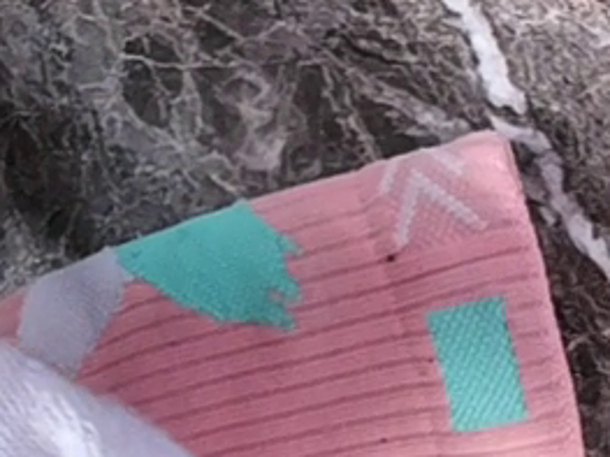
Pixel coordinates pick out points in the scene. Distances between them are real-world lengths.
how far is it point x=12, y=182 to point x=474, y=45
106 millimeters.
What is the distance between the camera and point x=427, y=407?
144 millimeters.
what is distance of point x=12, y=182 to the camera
174 millimeters.
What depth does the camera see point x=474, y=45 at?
144 millimeters.
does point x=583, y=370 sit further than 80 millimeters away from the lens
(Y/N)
Y.
